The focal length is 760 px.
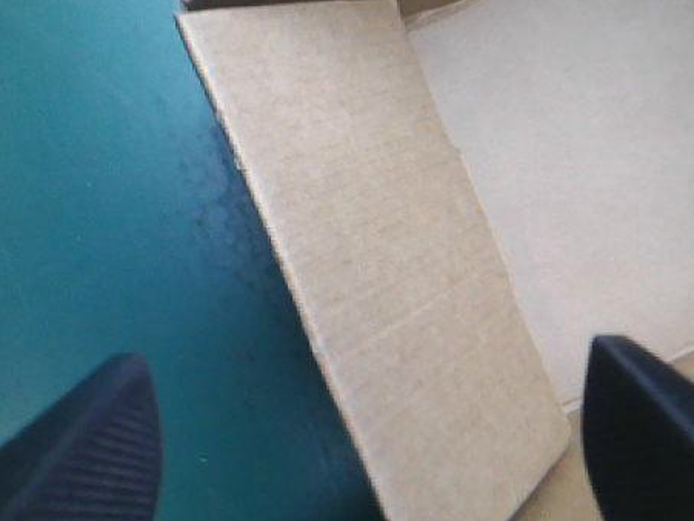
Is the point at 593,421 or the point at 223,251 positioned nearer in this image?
the point at 593,421

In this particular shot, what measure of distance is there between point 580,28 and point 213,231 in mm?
186

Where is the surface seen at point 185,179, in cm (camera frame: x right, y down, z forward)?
(-6.9, -3.5, 32.5)

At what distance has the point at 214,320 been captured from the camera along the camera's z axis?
0.33 metres

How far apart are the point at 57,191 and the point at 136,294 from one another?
0.179 ft

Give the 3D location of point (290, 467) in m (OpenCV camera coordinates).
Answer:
(-0.024, 0.086, 0.327)

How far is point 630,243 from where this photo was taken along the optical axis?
33.3 cm

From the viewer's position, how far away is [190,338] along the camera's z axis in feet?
1.07

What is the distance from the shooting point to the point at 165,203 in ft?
1.06

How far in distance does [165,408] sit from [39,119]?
133mm

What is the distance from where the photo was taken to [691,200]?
33.6 cm

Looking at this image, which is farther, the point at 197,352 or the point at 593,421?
the point at 197,352

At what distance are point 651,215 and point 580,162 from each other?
39 millimetres

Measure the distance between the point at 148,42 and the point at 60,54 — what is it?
0.121 ft

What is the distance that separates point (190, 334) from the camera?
325 mm

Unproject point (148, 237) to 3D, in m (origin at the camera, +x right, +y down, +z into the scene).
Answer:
(-0.084, -0.010, 0.324)

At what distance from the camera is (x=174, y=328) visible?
325mm

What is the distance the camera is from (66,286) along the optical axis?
12.67 inches

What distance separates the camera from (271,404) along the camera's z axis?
1.073ft

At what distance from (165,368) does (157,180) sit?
0.08 metres

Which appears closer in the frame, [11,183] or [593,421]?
[593,421]
